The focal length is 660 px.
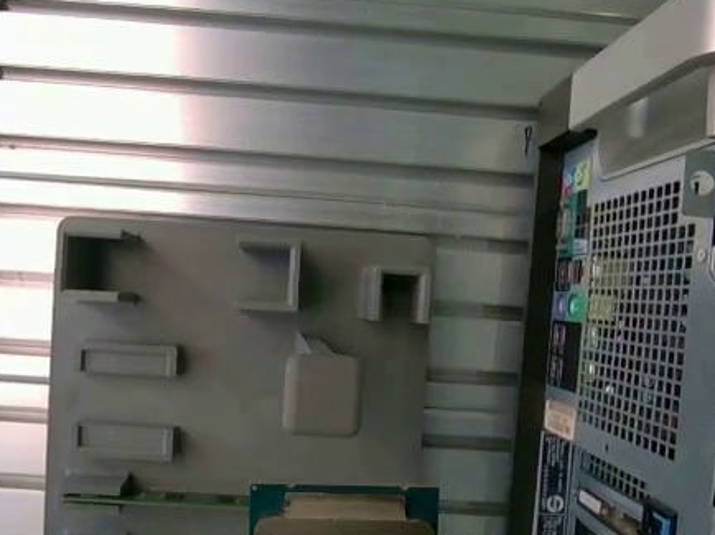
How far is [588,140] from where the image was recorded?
359 millimetres

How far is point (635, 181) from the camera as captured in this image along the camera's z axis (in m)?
0.307

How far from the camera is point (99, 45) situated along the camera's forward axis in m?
0.379

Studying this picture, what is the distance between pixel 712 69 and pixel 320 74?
0.211 meters

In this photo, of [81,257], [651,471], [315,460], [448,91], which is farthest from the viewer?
[448,91]

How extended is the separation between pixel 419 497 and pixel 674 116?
0.666 ft

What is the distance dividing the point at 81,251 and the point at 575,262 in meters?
0.269

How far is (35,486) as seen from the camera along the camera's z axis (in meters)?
0.364

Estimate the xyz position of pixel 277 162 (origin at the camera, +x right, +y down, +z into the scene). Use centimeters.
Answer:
(-4.7, -6.2, 38.8)

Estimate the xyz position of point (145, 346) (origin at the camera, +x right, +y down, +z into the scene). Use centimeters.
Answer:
(-11.9, 4.4, 35.8)

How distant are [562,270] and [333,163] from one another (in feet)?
0.472

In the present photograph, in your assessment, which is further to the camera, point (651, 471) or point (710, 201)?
point (651, 471)

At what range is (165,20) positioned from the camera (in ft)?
1.259

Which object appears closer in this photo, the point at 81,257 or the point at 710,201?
the point at 710,201

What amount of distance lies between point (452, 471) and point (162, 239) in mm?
220

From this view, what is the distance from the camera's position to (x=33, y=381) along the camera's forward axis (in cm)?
36.6

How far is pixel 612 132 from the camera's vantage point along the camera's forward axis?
1.101 feet

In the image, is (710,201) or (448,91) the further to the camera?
(448,91)

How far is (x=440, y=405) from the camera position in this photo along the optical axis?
393 mm

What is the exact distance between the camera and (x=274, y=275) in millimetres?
378

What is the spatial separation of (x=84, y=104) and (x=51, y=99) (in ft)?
0.064

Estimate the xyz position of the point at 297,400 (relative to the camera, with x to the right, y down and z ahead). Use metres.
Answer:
(-0.022, 0.049, 0.238)

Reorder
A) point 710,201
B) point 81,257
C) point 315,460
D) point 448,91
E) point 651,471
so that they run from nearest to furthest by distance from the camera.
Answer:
1. point 710,201
2. point 651,471
3. point 81,257
4. point 315,460
5. point 448,91
